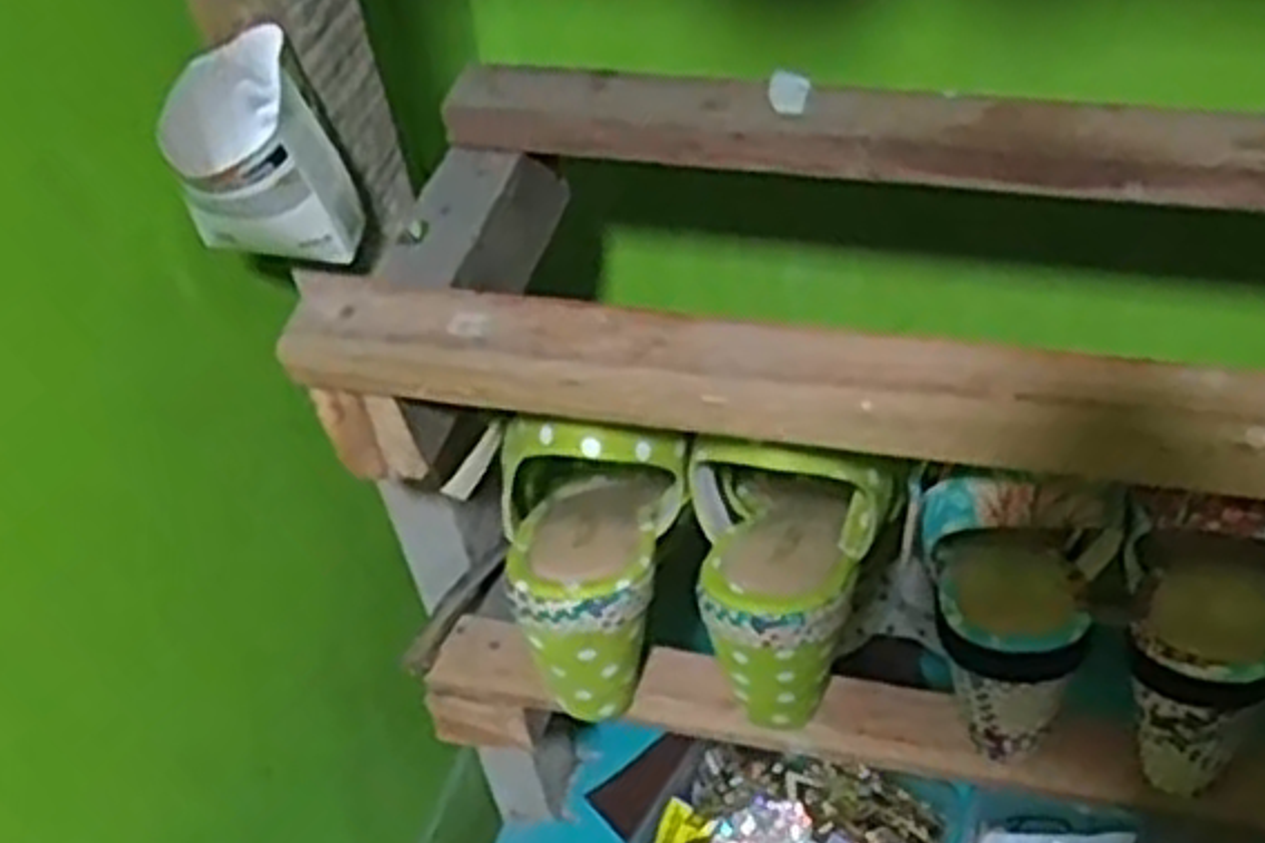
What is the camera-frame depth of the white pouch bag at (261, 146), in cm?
48.1
